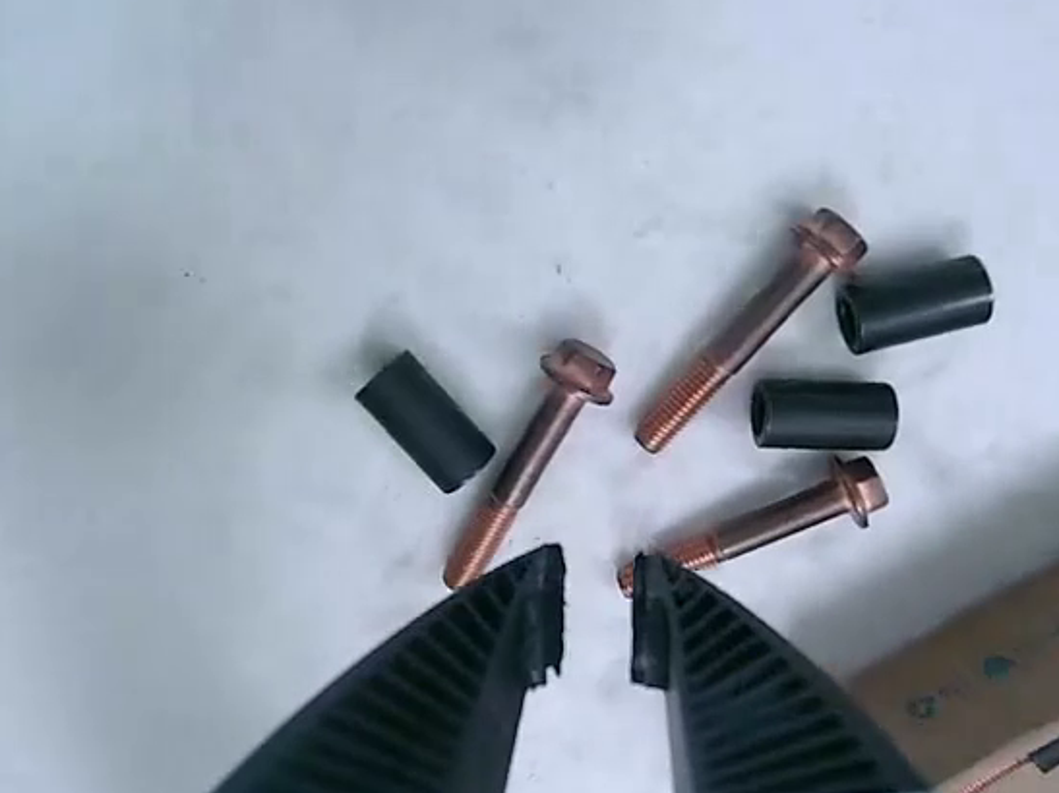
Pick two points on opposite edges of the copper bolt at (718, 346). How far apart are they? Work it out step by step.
Actual span: about 6.8 cm
Opposite edges: (640, 421), (847, 224)
Span in pixels = sqrt((847 - 640)^2 + (421 - 224)^2) = 286 px
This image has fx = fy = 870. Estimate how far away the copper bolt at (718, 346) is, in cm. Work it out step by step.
Depth = focal length * actual span / span in pixels = 870 * 6.8 / 286 = 20.7 cm
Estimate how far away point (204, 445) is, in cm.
22.9
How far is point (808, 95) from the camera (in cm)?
21.3
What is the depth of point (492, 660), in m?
0.107
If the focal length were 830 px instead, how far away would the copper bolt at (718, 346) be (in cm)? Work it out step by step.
Depth = focal length * actual span / span in pixels = 830 * 6.8 / 286 = 19.7 cm
